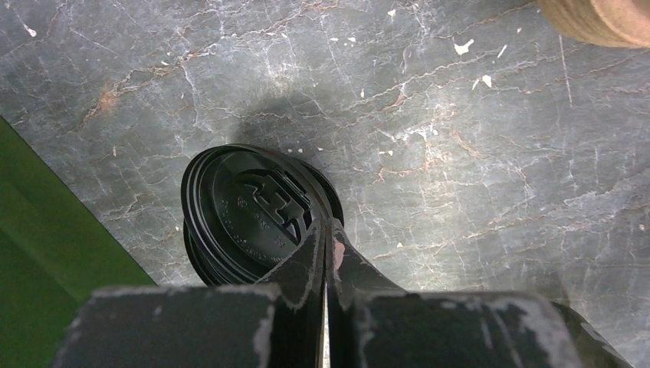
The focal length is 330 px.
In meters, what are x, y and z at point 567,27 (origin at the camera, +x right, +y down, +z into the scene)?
(0.103, -0.068, 0.143)

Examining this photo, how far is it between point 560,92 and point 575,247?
118mm

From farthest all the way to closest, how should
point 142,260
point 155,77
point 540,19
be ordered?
1. point 142,260
2. point 155,77
3. point 540,19

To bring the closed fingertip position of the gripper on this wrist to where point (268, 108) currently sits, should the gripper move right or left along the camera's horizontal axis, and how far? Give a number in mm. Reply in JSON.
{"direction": "left", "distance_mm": 38}

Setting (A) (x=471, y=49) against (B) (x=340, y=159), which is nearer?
(A) (x=471, y=49)

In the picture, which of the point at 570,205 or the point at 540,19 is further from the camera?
the point at 570,205

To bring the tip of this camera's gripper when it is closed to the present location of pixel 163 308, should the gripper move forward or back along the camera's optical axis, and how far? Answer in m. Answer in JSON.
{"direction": "back", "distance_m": 0.117}

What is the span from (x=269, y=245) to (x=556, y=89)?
19.4 centimetres

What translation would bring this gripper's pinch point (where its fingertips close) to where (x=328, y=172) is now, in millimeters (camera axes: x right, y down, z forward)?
(1, -28, 83)

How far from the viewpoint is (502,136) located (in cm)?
21.3

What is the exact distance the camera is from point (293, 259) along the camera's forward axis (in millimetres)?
97

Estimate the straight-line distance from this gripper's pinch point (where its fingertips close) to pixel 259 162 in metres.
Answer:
0.05

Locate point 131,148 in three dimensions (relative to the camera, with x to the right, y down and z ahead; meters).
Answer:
(-0.143, -0.026, 0.236)

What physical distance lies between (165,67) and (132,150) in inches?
2.66

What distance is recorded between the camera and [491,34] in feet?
0.62

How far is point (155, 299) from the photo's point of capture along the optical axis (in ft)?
0.11

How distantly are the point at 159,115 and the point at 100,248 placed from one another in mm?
121

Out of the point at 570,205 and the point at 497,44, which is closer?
the point at 497,44

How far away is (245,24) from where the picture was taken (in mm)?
197

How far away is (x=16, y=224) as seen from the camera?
214mm

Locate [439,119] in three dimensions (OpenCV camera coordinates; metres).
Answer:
(0.070, -0.042, 0.211)

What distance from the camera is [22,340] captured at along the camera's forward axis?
0.19 meters

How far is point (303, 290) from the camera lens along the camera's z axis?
0.07 meters

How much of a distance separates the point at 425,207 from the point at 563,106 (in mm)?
105

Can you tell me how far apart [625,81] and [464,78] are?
0.09m

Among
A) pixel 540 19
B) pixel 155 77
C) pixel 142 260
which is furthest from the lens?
pixel 142 260

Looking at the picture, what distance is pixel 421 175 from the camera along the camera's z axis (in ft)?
0.75
